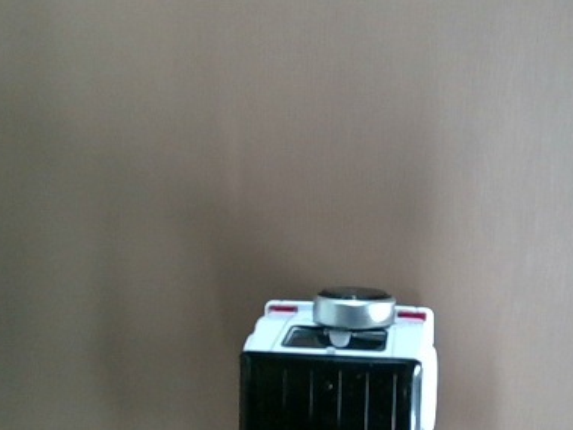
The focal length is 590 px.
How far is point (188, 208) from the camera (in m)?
0.178
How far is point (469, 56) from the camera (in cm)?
16.8
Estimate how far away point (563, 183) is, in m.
0.169
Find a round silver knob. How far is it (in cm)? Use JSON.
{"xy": [340, 308], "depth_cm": 14.1}
